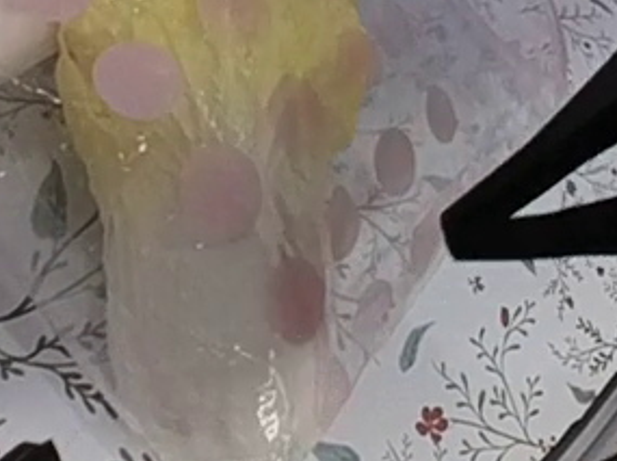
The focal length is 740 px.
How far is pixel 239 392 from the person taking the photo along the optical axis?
0.215 metres

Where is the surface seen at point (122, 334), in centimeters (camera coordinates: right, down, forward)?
(-5.6, 3.2, 21.7)

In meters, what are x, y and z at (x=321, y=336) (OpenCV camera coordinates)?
(0.004, 0.033, 0.226)

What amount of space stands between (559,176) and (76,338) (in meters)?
0.173

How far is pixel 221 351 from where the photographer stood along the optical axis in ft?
0.695

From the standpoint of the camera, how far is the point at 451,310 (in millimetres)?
361

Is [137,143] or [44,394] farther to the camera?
[44,394]

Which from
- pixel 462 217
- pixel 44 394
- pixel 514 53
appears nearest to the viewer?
pixel 462 217

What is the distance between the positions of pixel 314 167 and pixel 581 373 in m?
0.251

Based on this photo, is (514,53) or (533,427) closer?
(533,427)

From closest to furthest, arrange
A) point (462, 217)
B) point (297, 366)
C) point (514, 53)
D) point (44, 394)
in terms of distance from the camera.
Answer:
point (462, 217) → point (297, 366) → point (44, 394) → point (514, 53)

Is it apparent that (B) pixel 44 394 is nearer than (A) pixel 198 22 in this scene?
No

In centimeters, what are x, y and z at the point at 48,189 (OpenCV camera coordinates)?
(-9.7, -1.3, 26.4)

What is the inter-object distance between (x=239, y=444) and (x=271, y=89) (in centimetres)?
10.9

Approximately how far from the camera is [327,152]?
9.73 inches

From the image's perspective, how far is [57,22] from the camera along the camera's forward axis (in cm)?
20.5

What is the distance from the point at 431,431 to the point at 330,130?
0.532 ft

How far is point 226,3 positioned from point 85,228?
104mm

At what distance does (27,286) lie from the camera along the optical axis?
250 millimetres

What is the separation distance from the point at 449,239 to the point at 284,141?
6.0cm

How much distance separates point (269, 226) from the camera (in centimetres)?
21.5

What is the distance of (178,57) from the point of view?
206mm

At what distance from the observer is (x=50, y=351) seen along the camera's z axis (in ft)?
0.818
